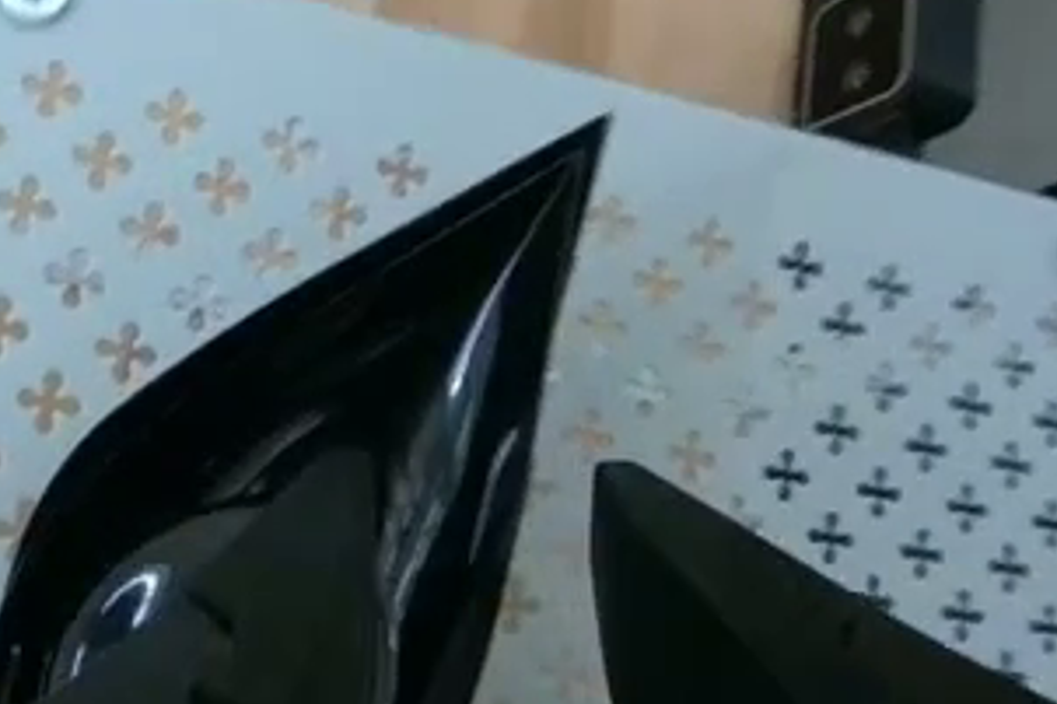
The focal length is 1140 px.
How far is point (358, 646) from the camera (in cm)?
8.4
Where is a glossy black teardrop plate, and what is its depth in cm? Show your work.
Location: (390, 362)
Edge pixels: (156, 378), (522, 500)
Apparent span = sqrt((522 - 156)**2 + (500 - 378)**2) = 386 px
Real span ~ 4.5 cm
Depth = focal length * real span / apparent span = 1140 * 4.5 / 386 = 13.3 cm
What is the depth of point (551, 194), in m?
0.133
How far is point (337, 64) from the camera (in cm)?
15.8
